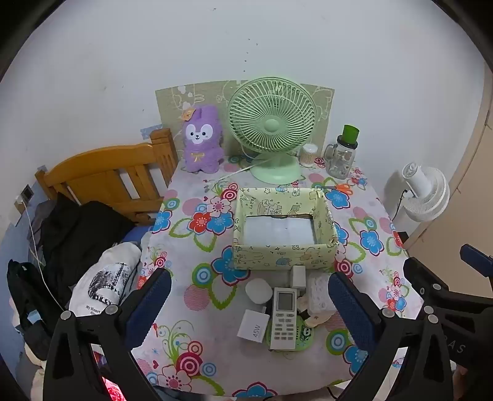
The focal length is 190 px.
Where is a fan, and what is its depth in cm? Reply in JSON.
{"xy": [271, 113], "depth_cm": 36.8}
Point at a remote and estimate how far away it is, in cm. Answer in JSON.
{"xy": [283, 336], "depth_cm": 27.6}
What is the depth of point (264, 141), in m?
0.435
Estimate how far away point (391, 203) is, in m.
0.908
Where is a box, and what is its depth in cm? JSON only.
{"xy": [254, 201], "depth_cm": 43.5}
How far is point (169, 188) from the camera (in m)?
0.572
